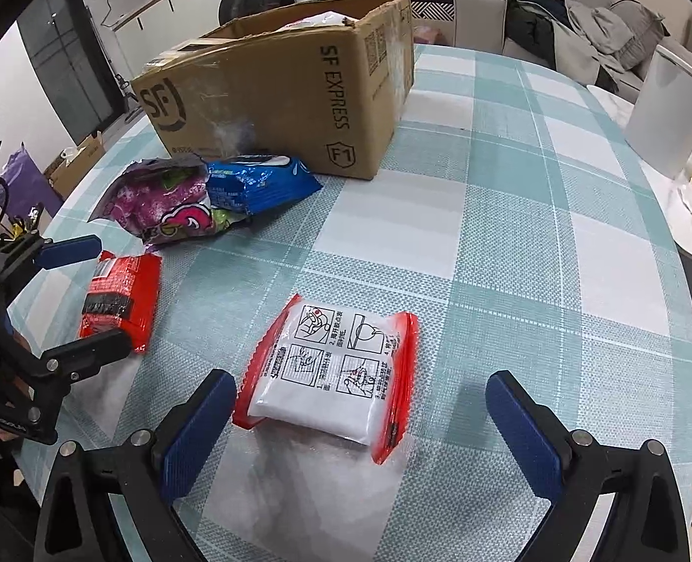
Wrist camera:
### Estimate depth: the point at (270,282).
Roughly 160 millimeters

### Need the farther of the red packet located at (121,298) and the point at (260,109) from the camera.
The point at (260,109)

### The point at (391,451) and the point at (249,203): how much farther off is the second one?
Roughly 51 millimeters

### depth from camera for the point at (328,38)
Roughly 111 millimeters

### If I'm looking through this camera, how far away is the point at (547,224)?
Roughly 156 millimeters

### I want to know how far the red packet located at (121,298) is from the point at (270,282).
Roughly 89 millimeters

